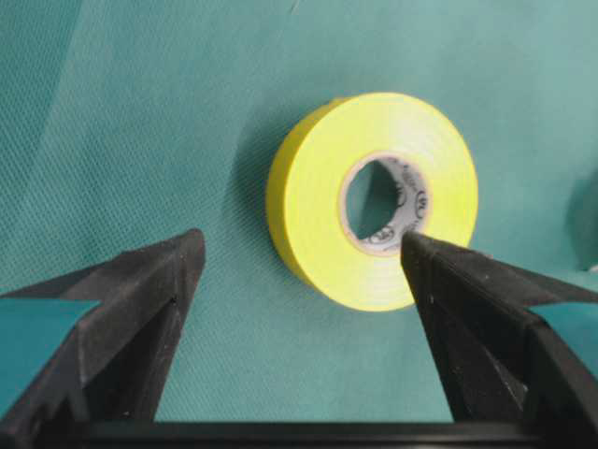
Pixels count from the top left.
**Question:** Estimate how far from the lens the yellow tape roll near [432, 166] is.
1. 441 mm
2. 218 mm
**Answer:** 2. 218 mm

